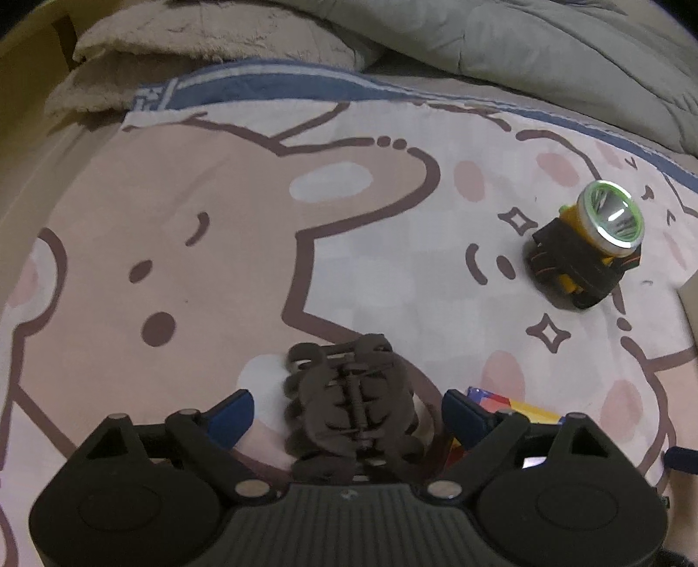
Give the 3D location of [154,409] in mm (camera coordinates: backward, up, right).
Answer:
(-154, -51, -109)

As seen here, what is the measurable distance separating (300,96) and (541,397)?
35.2 centimetres

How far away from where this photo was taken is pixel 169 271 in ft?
0.651

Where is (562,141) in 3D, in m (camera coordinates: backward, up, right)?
(-0.252, 0.188, 0.228)

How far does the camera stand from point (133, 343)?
17.0 cm

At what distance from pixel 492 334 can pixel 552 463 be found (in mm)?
131

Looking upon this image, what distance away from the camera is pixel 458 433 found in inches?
4.86

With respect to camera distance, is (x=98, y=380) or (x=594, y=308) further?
(x=594, y=308)

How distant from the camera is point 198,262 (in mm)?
204

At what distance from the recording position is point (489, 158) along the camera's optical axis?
248 millimetres

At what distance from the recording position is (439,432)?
0.159 metres

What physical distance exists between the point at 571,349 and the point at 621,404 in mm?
56

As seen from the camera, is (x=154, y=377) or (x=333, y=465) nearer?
(x=333, y=465)

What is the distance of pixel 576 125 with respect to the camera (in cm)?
29.9

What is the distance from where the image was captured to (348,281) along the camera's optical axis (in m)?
0.203

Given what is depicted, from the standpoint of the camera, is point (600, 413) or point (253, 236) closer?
point (600, 413)

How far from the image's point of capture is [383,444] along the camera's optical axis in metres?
0.122

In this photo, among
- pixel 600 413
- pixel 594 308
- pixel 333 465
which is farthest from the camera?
pixel 594 308

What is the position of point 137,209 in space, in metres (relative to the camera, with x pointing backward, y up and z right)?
(-0.218, 0.091, -0.175)

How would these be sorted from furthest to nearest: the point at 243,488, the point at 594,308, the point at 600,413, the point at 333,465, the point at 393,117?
the point at 393,117 → the point at 594,308 → the point at 600,413 → the point at 333,465 → the point at 243,488

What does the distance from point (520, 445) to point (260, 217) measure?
8.52 inches

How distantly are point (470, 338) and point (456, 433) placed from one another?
0.247 feet

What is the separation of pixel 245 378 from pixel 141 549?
0.441 ft
